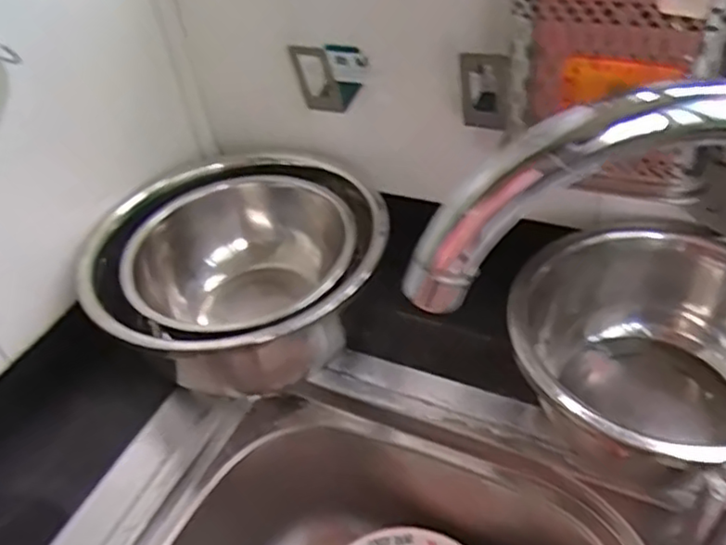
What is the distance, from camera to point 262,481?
610 mm

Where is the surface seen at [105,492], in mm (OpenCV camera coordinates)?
(-212, 181, 556)

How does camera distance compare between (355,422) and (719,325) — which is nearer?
(719,325)

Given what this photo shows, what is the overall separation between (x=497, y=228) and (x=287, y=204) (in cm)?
42.5

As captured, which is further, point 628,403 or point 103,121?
point 103,121

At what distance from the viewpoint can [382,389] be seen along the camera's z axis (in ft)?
2.02

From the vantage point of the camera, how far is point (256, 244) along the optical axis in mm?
679

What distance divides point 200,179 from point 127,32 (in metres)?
0.19

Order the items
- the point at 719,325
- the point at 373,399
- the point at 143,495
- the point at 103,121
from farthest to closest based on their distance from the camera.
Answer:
1. the point at 103,121
2. the point at 373,399
3. the point at 143,495
4. the point at 719,325

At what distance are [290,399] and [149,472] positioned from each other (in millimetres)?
140

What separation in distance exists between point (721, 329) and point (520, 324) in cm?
14.8

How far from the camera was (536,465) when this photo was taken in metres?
0.56

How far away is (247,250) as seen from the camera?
2.240 feet

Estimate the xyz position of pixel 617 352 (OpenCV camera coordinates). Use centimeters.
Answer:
(23.4, 7.4, 61.5)

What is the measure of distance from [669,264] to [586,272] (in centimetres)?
6.5

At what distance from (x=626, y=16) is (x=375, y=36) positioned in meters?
0.26

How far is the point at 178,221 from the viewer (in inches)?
26.24

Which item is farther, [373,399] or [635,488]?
[373,399]

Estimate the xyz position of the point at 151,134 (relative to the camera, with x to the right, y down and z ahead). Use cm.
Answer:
(-28.3, -18.4, 89.6)

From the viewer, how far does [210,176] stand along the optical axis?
2.279ft

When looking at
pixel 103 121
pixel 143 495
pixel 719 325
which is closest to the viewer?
pixel 719 325

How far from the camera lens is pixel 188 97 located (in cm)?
87.8

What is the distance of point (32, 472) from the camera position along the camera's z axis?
57.6 cm
